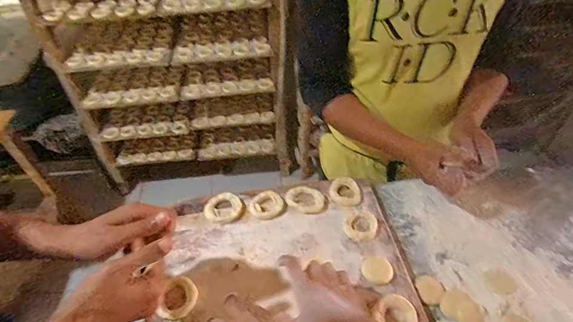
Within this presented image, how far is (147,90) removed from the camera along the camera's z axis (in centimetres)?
151.9

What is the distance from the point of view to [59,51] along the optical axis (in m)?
1.352

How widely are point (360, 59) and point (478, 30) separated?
0.215m

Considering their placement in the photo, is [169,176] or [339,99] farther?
[169,176]

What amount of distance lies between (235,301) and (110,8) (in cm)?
125.9

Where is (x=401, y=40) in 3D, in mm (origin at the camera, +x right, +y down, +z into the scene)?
(211, -220, 620)

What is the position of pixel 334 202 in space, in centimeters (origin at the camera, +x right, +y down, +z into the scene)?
(9.5, 8.2, 67.4)

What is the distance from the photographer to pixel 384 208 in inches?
26.93

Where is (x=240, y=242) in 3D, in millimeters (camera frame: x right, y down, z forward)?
(-83, 146, 618)

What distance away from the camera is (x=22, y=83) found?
1508 mm

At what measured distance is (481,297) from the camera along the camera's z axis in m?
0.552

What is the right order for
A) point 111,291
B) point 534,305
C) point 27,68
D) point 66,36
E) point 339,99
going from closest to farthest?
point 111,291
point 534,305
point 339,99
point 66,36
point 27,68

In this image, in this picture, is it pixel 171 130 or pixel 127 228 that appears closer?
pixel 127 228

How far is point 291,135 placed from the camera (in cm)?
176.7

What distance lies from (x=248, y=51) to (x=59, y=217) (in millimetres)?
1214

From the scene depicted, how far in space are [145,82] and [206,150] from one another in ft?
1.449

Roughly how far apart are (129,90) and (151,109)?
0.203 meters

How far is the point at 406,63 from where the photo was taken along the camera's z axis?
0.661 metres

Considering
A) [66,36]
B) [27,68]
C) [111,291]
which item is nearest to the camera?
[111,291]

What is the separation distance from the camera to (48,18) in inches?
49.92

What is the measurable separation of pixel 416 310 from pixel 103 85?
1.624 meters

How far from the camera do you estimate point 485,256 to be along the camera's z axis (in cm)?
60.9

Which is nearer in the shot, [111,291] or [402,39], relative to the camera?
[111,291]
